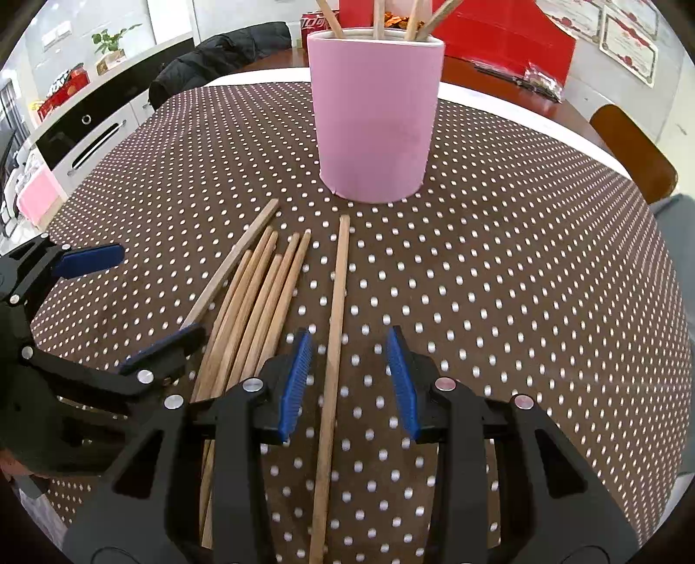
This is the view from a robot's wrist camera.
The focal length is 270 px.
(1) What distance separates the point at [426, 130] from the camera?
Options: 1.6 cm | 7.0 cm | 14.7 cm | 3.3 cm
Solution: 14.7 cm
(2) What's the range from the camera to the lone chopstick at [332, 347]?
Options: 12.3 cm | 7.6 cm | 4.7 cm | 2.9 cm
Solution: 12.3 cm
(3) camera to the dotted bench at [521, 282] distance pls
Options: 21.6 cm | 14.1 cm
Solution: 14.1 cm
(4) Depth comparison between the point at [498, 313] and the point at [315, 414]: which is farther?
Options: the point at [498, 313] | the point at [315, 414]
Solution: the point at [498, 313]
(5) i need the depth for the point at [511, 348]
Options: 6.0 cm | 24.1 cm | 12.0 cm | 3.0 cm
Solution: 12.0 cm
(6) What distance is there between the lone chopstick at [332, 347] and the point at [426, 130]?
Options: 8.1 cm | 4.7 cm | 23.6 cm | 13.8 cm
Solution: 13.8 cm
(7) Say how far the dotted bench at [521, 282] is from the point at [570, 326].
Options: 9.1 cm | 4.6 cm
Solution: 4.6 cm
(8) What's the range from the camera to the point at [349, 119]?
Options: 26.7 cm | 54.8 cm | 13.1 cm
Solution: 13.1 cm
